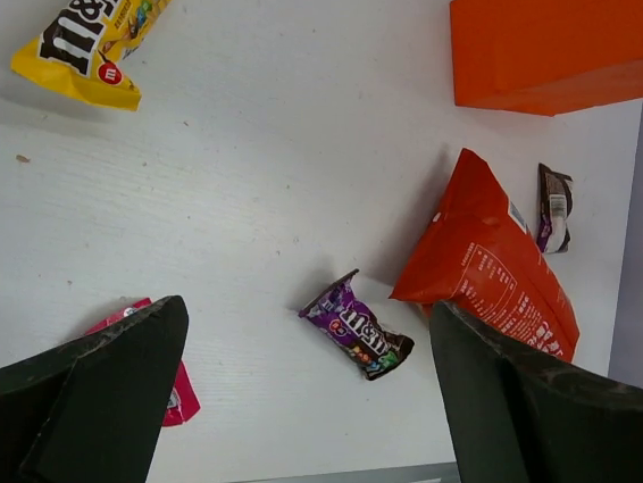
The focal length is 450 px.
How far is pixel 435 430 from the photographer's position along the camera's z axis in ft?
1.59

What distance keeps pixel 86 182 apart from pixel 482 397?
276mm

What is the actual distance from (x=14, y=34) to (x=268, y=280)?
23.0 centimetres

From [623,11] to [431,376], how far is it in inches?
14.75

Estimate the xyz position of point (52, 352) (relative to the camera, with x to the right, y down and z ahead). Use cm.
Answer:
(-5.8, 2.4, 9.4)

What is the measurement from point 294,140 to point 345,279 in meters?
0.12

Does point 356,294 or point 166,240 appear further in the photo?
point 356,294

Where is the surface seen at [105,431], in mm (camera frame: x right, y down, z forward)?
(-47, 41, 95)

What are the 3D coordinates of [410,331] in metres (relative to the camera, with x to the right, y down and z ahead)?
(0.093, 0.093, 0.460)

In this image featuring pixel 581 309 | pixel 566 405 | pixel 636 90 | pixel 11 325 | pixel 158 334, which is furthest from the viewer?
pixel 581 309

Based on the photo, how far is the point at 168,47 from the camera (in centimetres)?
31.7

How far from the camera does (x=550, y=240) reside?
574 millimetres

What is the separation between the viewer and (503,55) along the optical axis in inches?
17.70

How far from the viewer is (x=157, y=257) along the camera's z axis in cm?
31.4

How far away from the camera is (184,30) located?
323mm

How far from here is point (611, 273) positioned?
0.73 m

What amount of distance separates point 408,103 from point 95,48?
11.76 inches

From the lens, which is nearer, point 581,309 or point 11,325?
point 11,325

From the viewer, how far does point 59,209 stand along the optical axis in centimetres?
27.9

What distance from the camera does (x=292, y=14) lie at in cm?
37.4

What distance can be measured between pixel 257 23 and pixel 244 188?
0.428 ft

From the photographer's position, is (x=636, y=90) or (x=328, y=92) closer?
(x=328, y=92)

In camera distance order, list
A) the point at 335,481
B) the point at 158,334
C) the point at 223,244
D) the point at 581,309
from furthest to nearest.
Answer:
the point at 581,309 > the point at 335,481 > the point at 223,244 > the point at 158,334
